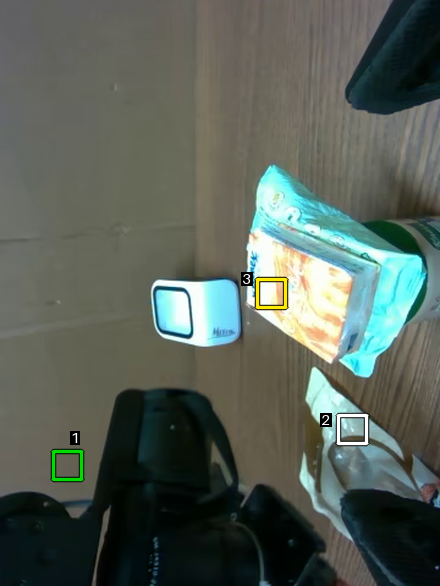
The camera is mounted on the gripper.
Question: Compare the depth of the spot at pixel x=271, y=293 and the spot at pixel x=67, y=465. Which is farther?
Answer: spot at pixel x=67, y=465

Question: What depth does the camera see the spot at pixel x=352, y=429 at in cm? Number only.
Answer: 35.5

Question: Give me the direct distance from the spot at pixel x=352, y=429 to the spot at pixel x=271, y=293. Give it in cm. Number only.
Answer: 19.6

